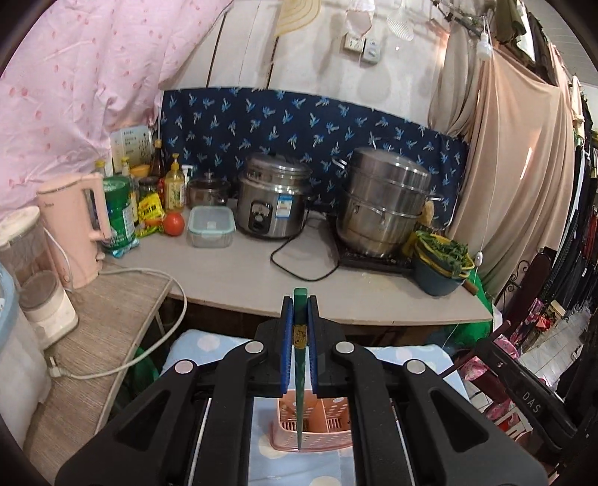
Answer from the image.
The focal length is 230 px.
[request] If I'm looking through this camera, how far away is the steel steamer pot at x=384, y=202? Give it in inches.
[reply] The depth is 24.6 inches.
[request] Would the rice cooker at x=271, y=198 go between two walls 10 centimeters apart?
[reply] No
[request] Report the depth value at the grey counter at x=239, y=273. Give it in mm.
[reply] Approximately 595 millimeters.
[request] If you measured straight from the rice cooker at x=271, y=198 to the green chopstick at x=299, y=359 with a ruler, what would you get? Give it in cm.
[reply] The distance is about 61.0 centimeters.
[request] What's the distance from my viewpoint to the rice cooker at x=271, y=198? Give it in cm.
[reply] 68.8 centimeters.
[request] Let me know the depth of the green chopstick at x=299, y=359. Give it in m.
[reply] 0.118 meters.
